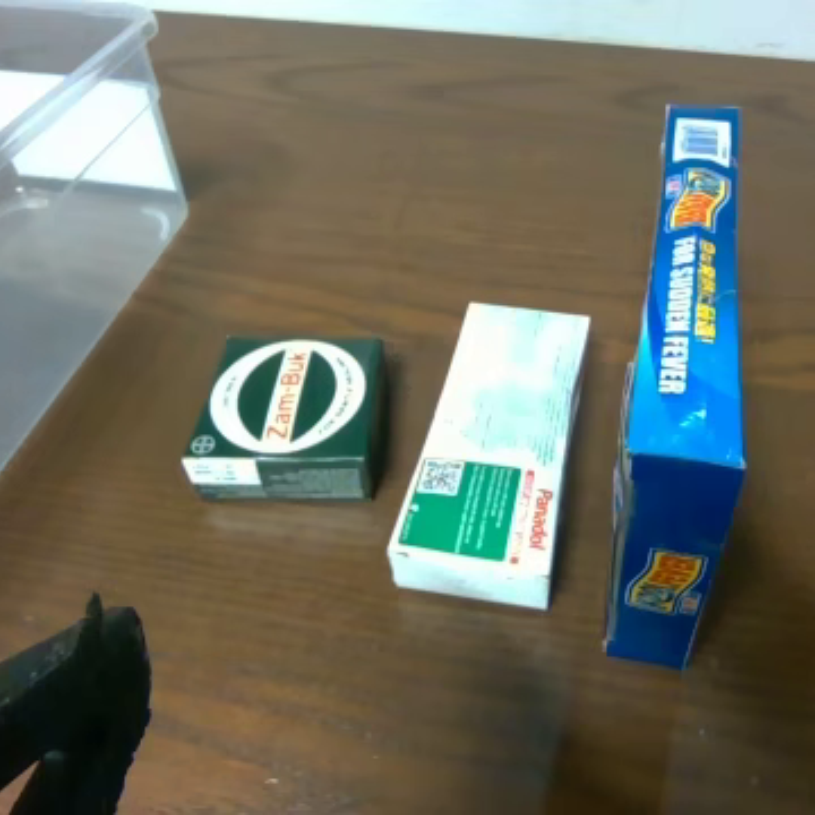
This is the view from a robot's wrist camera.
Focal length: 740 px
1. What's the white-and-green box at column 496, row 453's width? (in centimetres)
4.9 cm
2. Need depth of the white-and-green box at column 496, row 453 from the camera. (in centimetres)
25.0 cm
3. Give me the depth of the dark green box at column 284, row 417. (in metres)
0.261 m
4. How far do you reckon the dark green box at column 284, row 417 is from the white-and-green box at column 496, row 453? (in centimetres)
7.7 cm
